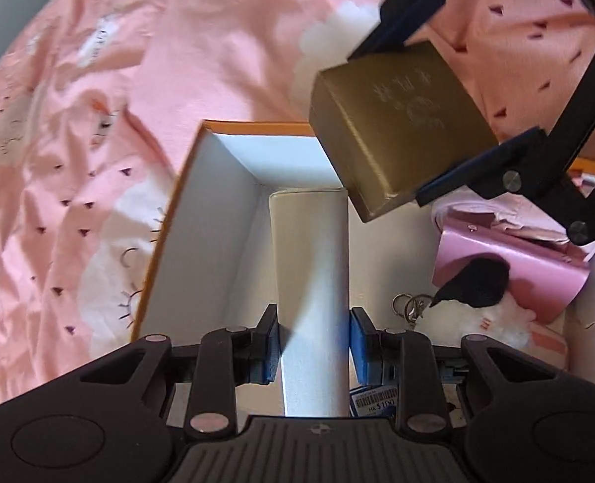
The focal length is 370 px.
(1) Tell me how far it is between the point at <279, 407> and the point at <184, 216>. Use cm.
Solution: 15.9 cm.
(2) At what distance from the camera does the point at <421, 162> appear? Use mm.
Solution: 133 mm.
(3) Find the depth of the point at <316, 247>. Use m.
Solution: 0.121 m.
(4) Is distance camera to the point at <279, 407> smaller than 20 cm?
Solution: No.
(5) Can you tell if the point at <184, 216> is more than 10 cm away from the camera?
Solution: Yes.
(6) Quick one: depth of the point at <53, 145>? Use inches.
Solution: 17.2 in.
